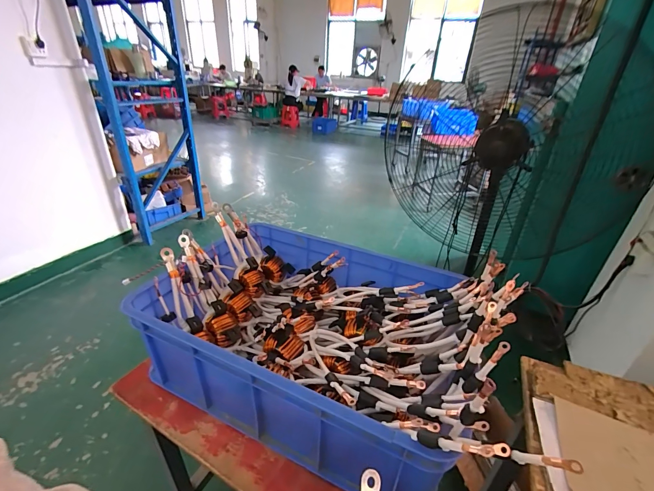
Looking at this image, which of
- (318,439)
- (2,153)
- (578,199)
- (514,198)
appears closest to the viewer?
(318,439)

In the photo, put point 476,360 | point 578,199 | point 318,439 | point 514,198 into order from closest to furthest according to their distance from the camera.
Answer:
point 476,360
point 318,439
point 578,199
point 514,198

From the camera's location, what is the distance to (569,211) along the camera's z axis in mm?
1599

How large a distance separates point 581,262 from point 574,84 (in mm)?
881

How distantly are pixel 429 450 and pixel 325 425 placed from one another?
0.15 meters

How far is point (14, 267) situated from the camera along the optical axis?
83.57 inches

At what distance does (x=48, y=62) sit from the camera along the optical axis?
6.284 ft

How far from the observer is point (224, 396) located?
57.8 cm

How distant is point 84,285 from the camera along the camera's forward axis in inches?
92.44

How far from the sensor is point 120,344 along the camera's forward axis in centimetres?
182.3

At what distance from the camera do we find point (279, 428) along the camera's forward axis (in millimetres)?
542

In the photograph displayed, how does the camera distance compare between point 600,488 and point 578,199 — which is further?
point 578,199

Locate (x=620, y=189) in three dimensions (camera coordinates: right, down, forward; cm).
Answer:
(134.3, -25.7, 145.1)

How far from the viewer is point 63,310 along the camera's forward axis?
81.75 inches

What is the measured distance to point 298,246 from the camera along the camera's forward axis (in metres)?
0.88

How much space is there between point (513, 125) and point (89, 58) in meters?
2.52

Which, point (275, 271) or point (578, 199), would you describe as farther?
point (578, 199)

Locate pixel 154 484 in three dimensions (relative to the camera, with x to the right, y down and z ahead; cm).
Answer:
(-71.1, 98.6, 129.5)

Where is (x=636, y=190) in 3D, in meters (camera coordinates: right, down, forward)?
(1.366, -0.242, 1.399)

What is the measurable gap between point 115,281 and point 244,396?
246.9cm

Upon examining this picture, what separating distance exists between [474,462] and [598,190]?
1356mm

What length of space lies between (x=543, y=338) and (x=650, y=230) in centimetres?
82.8

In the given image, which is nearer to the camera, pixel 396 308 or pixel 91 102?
pixel 396 308
